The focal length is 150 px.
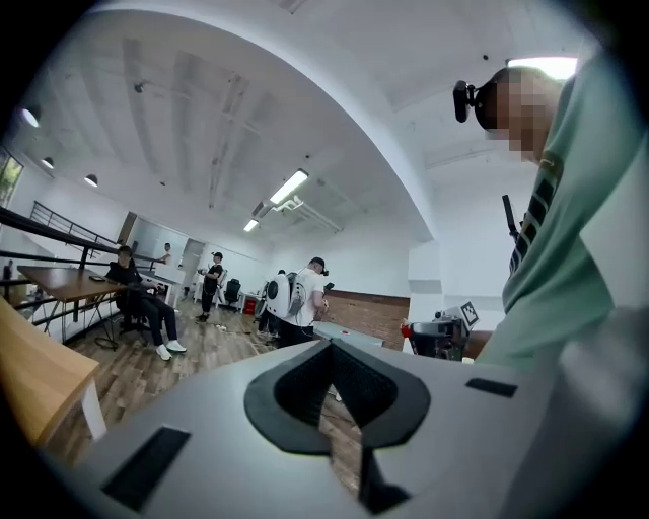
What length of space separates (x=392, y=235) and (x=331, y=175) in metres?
1.58

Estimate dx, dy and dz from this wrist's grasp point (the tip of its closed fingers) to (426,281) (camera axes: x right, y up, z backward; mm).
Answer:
(1204, -169, -1560)

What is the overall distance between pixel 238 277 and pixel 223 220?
235.3 cm

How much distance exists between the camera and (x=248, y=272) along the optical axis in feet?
19.17

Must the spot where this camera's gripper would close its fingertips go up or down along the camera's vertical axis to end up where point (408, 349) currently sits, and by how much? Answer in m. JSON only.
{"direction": "down", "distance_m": 1.059}

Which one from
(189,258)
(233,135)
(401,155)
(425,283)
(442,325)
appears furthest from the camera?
(189,258)

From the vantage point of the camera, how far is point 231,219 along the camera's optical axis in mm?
5463

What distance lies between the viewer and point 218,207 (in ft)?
16.04

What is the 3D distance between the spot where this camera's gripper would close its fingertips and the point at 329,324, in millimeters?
2867

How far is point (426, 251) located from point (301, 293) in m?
1.61

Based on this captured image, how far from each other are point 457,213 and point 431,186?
61.9 centimetres

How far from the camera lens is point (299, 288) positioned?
1564 millimetres

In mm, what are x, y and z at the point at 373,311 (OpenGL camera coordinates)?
(785, -818, -2445)

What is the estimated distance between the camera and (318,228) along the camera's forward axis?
427.4cm

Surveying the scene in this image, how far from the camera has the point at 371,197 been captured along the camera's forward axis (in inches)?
110.50

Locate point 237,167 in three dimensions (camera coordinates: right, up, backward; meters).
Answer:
(-2.039, 2.189, -2.889)

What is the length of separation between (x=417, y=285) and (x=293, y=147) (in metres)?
2.88

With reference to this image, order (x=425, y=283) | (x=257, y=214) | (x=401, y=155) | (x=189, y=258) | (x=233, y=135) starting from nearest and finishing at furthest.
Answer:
(x=401, y=155) < (x=425, y=283) < (x=233, y=135) < (x=257, y=214) < (x=189, y=258)

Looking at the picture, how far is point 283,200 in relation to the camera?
3021mm

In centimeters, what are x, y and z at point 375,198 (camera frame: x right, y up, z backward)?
(95.5, 127.2, -278.9)

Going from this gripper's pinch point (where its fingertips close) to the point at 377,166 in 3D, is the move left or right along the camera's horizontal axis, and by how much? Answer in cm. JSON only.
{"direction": "right", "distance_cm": 36.6}

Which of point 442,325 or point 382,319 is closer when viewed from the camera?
point 442,325

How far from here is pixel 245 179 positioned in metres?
3.28

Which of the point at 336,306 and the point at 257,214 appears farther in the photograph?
the point at 257,214

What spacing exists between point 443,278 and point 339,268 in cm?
201.1

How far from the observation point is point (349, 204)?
3173mm

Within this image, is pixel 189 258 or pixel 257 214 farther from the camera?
pixel 189 258
